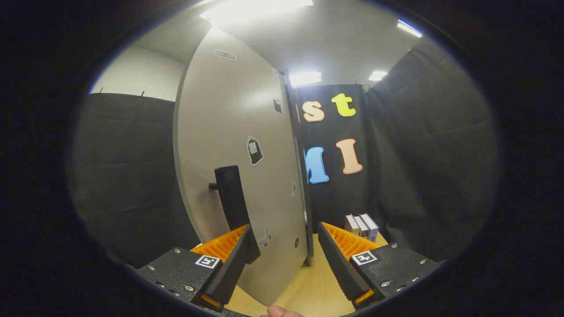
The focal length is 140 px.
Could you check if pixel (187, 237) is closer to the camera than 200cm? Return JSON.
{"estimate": true}

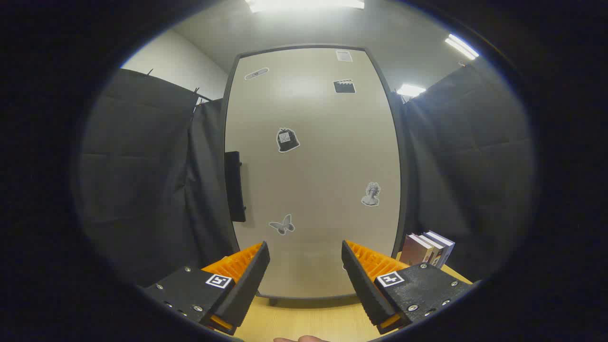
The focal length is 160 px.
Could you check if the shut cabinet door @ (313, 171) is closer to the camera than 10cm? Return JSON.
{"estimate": false}

